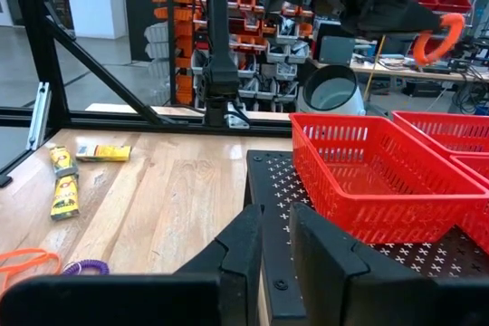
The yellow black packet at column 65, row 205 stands 2.2 cm high.
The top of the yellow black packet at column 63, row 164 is 2.2 cm above the work surface.
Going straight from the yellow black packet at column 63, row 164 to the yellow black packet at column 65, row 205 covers 13.0 cm.
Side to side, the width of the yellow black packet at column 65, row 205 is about 3.2 cm.
